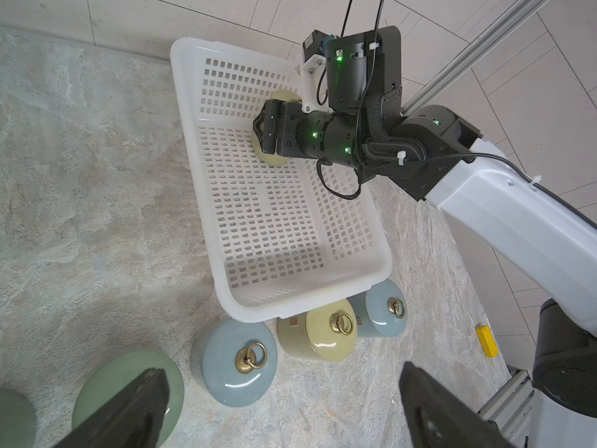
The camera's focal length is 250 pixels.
(1) How far do the arm's fingertips sit from the white perforated basket at (189, 151) in inches? Round it. Spell it out.
Solution: Ten inches
